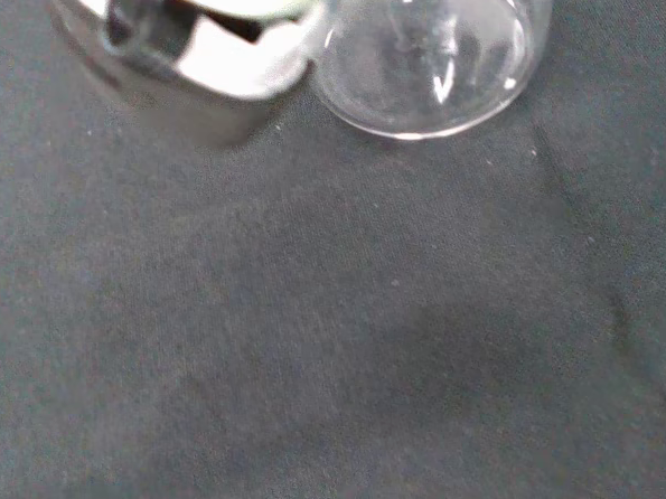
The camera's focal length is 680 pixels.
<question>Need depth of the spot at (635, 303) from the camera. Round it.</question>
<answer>0.14m</answer>
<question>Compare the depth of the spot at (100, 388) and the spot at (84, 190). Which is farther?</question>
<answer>the spot at (84, 190)</answer>
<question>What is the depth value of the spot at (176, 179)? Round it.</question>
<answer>0.17m</answer>
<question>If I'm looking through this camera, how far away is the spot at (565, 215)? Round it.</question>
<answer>0.15m</answer>
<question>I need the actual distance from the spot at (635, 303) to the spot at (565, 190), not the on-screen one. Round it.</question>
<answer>0.03m</answer>
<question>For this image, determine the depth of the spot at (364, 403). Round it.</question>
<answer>0.14m</answer>
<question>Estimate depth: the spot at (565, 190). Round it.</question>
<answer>0.16m</answer>
